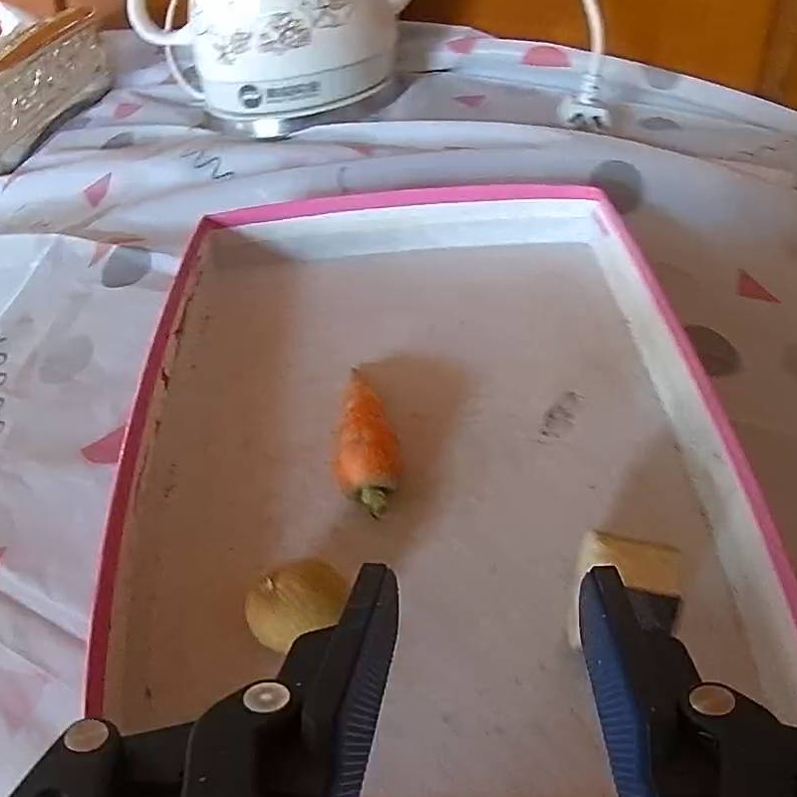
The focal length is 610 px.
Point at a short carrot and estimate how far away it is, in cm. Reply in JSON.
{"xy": [369, 441], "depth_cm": 18.9}
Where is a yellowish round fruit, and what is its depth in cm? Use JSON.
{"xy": [297, 604], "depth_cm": 15.1}
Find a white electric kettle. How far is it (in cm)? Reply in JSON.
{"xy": [292, 16], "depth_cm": 31.1}
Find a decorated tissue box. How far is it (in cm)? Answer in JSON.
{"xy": [13, 91], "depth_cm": 34.4}
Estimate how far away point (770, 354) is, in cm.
25.9
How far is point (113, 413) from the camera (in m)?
0.219
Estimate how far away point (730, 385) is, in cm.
24.3
